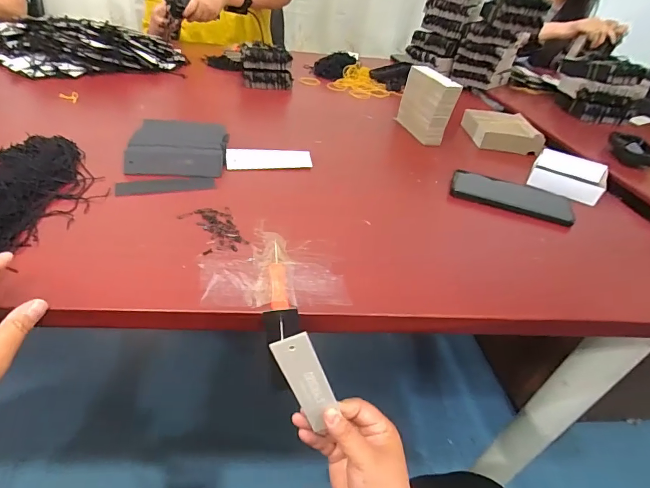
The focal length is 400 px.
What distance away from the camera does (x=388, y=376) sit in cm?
123.4

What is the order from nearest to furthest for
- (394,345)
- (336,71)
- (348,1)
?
(336,71) → (394,345) → (348,1)

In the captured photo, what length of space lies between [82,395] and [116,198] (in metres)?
0.69

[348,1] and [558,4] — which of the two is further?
[348,1]

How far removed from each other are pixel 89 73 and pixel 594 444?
1651mm

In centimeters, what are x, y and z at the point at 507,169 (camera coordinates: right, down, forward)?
(29.9, -12.3, 69.9)

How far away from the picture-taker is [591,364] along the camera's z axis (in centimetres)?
59.3

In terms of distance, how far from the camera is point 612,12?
53.81 inches

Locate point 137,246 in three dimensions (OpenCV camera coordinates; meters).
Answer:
(-0.203, 0.003, 0.417)

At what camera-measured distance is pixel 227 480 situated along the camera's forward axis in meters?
0.88

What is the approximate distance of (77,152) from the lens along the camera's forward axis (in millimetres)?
534

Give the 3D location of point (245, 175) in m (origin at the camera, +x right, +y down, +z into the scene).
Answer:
(-0.115, -0.098, 0.567)

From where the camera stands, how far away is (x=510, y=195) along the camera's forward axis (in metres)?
0.61

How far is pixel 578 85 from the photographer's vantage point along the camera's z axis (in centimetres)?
88.3

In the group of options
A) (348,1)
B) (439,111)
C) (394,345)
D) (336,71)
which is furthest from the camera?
(348,1)

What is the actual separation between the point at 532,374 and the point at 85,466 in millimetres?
1114

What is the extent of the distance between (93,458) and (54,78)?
2.742 feet

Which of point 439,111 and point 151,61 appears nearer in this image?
point 439,111

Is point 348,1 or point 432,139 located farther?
point 348,1

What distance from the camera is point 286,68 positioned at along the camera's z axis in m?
0.88

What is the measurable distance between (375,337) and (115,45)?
105.1 cm

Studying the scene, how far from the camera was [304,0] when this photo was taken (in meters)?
1.75

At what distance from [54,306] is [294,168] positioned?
0.37 metres
